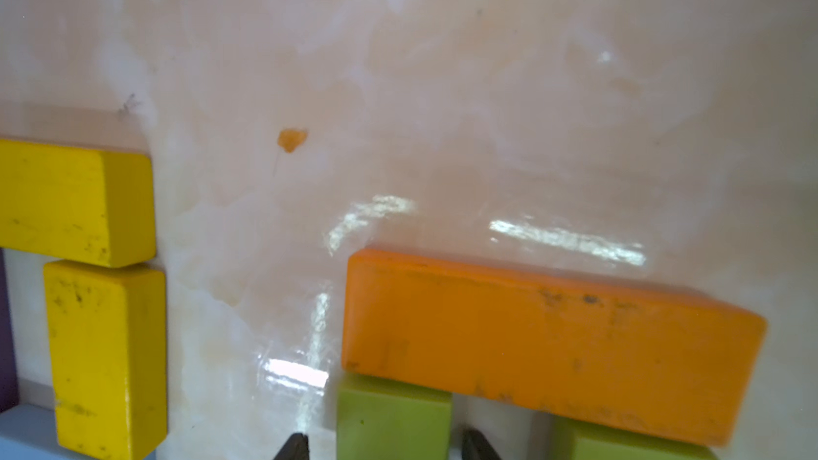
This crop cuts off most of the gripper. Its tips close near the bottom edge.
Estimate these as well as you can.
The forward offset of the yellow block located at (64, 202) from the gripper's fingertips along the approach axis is 2.7 cm.
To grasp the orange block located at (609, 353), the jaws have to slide right.
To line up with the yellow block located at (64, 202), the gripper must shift left.
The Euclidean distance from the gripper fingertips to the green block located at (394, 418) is 1.7 cm.
